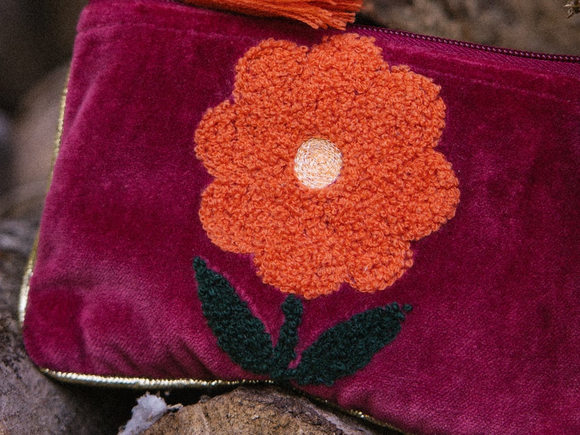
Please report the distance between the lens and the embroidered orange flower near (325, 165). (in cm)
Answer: Somewhere near 31.9cm.
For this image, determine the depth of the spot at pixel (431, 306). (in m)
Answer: It's about 0.311m away.
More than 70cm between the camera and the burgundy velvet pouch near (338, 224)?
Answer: Nope.
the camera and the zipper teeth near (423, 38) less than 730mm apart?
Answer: Yep.
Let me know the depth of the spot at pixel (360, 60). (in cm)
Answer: Estimated at 32.1cm.
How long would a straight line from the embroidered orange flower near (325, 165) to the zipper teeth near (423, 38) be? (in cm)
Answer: About 4.6cm apart.
